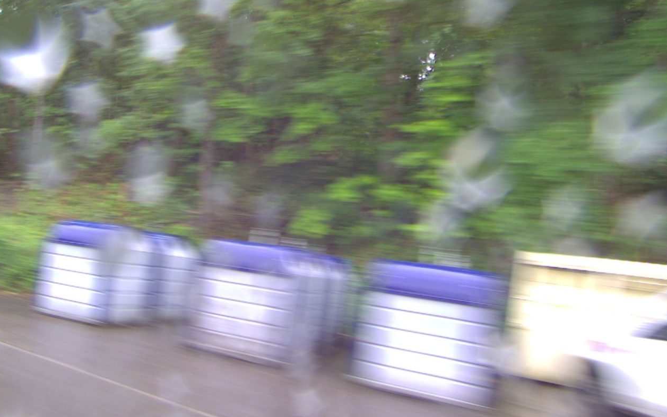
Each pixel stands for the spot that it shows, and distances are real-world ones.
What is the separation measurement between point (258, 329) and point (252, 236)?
951 centimetres

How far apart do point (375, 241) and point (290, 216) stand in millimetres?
4516

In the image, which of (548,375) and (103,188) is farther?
(103,188)

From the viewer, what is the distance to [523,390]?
838 cm

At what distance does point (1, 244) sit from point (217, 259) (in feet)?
21.2

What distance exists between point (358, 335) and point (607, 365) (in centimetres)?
564

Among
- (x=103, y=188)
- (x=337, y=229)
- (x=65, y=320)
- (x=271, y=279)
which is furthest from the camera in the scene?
(x=103, y=188)

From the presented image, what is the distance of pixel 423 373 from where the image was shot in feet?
21.3

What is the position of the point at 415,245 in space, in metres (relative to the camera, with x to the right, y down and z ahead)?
(2.29, 1.02, 14.97)

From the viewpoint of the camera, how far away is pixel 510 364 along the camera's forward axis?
10851mm

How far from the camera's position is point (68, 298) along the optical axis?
8.34 metres

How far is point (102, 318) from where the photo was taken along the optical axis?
804 cm

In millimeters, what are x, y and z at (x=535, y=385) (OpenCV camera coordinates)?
(3437, 2913, 9047)

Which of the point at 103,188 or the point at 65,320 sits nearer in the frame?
the point at 65,320

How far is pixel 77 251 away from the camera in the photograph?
27.6 feet

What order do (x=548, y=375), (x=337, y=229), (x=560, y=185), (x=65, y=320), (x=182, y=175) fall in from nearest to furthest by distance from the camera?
(x=65, y=320) < (x=548, y=375) < (x=560, y=185) < (x=337, y=229) < (x=182, y=175)

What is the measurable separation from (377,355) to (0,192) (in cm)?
1673

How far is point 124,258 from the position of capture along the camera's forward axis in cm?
846

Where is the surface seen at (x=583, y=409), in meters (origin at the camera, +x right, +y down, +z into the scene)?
(3.40, 2.65, 7.24)

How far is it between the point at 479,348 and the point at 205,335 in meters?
3.80

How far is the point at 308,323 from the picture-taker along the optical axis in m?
7.98

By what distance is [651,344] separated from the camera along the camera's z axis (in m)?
6.50

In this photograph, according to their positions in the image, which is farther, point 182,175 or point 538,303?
point 182,175
